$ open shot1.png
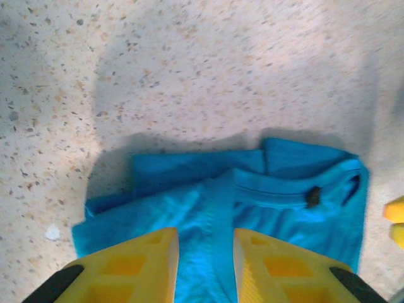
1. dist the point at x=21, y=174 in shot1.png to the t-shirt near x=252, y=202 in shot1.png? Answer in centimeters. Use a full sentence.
The actual distance between the point at x=21, y=174 in shot1.png and the t-shirt near x=252, y=202 in shot1.png is close to 14.4 cm.
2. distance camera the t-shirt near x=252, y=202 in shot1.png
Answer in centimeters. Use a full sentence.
The distance between the lens and the t-shirt near x=252, y=202 in shot1.png is 17.5 cm.
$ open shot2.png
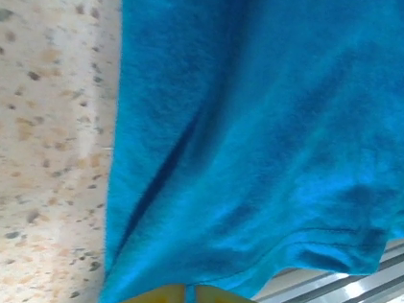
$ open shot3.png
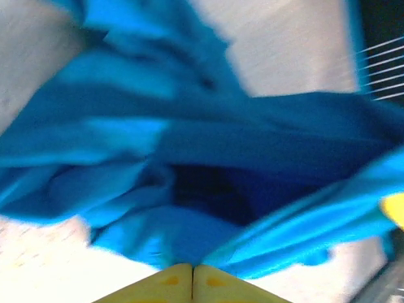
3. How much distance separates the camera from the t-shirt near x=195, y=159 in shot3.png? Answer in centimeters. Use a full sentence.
The camera's distance to the t-shirt near x=195, y=159 in shot3.png comes out to 22.2 cm.
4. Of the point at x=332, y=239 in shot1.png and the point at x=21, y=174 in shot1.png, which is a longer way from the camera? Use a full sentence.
From the camera's viewpoint, the farther of the point at x=332, y=239 in shot1.png and the point at x=21, y=174 in shot1.png is the point at x=332, y=239 in shot1.png.
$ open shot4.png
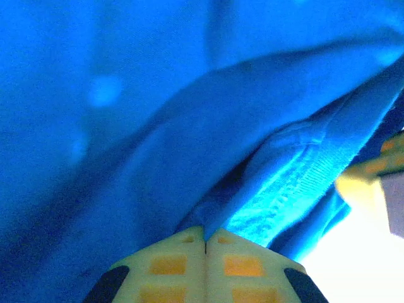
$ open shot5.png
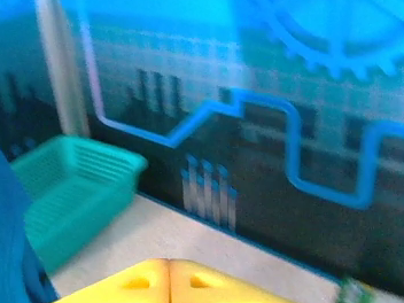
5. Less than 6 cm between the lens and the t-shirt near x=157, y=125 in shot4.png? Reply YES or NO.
NO
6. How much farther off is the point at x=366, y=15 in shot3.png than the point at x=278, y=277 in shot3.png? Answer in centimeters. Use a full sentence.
The offset in depth of the point at x=366, y=15 in shot3.png relative to the point at x=278, y=277 in shot3.png is 29.7 cm.
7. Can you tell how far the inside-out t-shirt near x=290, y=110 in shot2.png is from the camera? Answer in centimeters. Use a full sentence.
Measured from the camera, the inside-out t-shirt near x=290, y=110 in shot2.png is 12.5 cm away.
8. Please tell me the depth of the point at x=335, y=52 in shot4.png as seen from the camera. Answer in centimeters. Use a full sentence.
Measured from the camera, the point at x=335, y=52 in shot4.png is 11.7 cm away.
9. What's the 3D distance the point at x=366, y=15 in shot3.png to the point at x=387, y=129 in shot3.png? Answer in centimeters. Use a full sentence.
The distance from the point at x=366, y=15 in shot3.png to the point at x=387, y=129 in shot3.png is 62.9 cm.
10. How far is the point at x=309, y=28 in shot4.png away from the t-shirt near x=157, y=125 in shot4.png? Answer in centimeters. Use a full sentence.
The straight-line distance between the point at x=309, y=28 in shot4.png and the t-shirt near x=157, y=125 in shot4.png is 8.5 cm.
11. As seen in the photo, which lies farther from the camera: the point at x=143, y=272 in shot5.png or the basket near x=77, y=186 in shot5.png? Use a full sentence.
Comparing the basket near x=77, y=186 in shot5.png and the point at x=143, y=272 in shot5.png, the more distant object is the basket near x=77, y=186 in shot5.png.
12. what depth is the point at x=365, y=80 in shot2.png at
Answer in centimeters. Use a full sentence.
The point at x=365, y=80 in shot2.png is at a depth of 14.0 cm.
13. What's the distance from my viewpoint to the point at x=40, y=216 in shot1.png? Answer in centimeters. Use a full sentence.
By my estimate, the point at x=40, y=216 in shot1.png is 14.3 cm from the camera.
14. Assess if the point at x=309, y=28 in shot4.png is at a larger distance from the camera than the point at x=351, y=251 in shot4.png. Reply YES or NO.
NO
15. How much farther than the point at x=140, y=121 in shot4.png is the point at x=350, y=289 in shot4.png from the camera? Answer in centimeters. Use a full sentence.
Along the optical axis, the point at x=350, y=289 in shot4.png lies beyond the point at x=140, y=121 in shot4.png by 7.9 cm.
